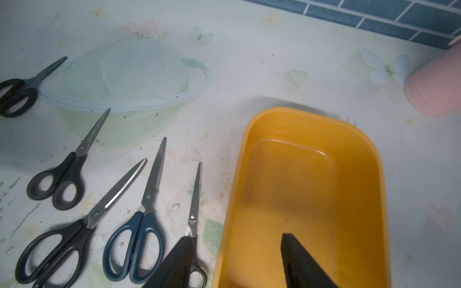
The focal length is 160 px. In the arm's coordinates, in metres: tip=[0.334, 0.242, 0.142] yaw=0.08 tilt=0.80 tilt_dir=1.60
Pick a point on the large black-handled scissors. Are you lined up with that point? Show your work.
Large black-handled scissors: pixel (75, 234)
Going straight down, the gripper lands at: (227, 223)
Gap right in the picture ≈ -0.186 m
Gap up in the picture ≈ -0.012 m
Picture right, in the arm's axes = (cos(yaw), sin(yaw)) = (cos(0.08), sin(0.08)) = (0.997, 0.080)
Picture up, in the arm's axes = (-sin(yaw), cos(yaw)) = (-0.080, 0.997)
Move = gap right · picture right + gap up · picture up = -0.186 · (0.997, 0.080) + (-0.012) · (-0.080, 0.997) = (-0.184, -0.027) m
New position = tip + move = (0.334, 0.242) + (-0.184, -0.027) = (0.150, 0.215) m
Length of the move = √((-0.184)² + (-0.027)²) = 0.186 m
Lined up (within 0.02 m)? 0.186 ≥ 0.02, so no
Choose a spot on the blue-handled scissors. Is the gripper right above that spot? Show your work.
Blue-handled scissors: pixel (143, 225)
Going straight down, the gripper lands at: (227, 223)
Gap right in the picture ≈ -0.109 m
Gap up in the picture ≈ -0.002 m
Picture right, in the arm's axes = (cos(yaw), sin(yaw)) = (cos(0.08), sin(0.08)) = (0.997, 0.080)
Picture up, in the arm's axes = (-sin(yaw), cos(yaw)) = (-0.080, 0.997)
Move = gap right · picture right + gap up · picture up = -0.109 · (0.997, 0.080) + (-0.002) · (-0.080, 0.997) = (-0.109, -0.011) m
New position = tip + move = (0.334, 0.242) + (-0.109, -0.011) = (0.225, 0.231) m
Length of the move = √((-0.109)² + (-0.011)²) = 0.110 m
Lined up (within 0.02 m)? 0.110 ≥ 0.02, so no
